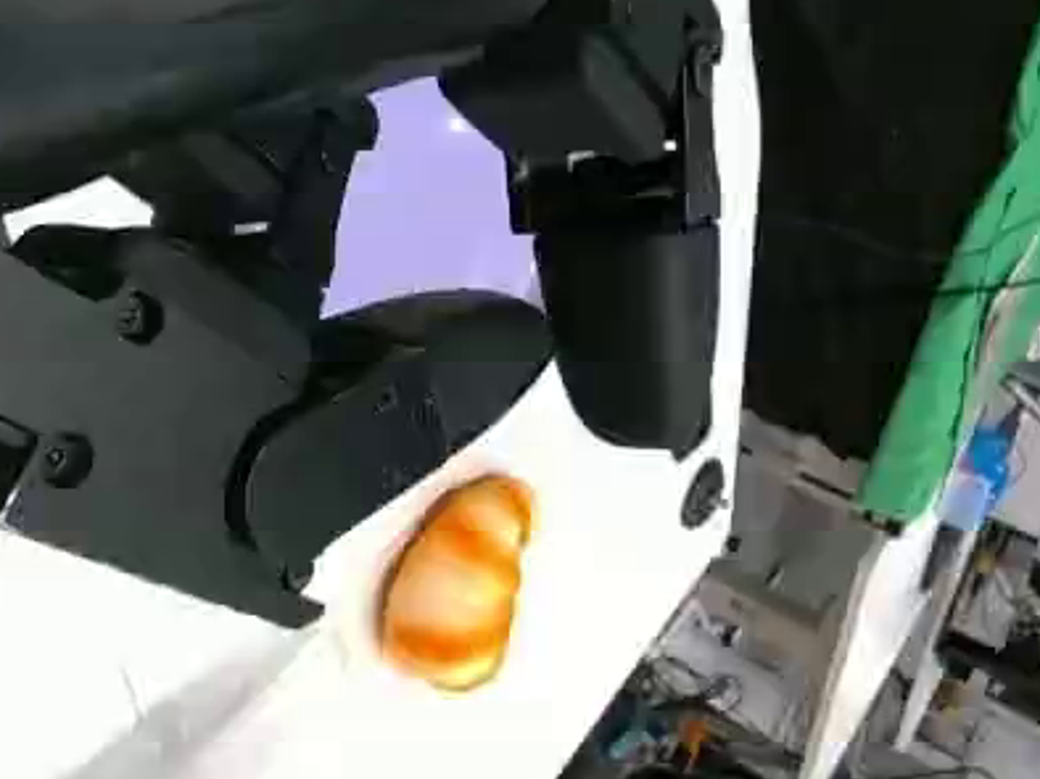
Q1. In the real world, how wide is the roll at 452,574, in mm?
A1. ~59 millimeters

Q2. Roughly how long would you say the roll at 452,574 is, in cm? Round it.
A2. ~9 centimeters

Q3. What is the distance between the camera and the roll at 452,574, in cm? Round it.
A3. ~46 centimeters

